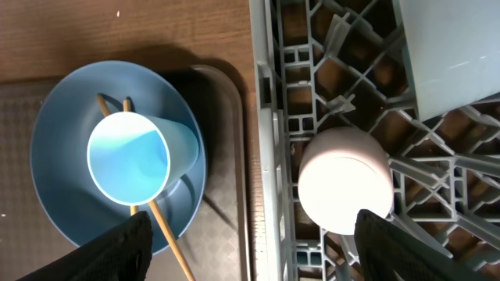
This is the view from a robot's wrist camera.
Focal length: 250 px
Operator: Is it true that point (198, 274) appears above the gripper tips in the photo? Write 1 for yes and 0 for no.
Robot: 0.
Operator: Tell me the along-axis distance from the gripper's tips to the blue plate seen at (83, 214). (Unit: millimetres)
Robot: Around 153mm forward.
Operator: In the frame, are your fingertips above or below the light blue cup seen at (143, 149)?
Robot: The fingertips appear below the light blue cup seen at (143, 149) in the frame.
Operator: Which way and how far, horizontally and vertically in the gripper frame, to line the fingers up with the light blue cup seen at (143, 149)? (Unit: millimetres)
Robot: You'd move 115mm left and 54mm down.
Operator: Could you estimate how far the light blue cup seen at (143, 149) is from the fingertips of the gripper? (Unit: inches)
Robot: roughly 8.5in
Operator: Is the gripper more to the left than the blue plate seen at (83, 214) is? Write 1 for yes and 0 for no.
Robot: 0
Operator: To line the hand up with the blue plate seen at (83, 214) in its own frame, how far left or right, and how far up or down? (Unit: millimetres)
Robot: Move the gripper 189mm left and 127mm down.
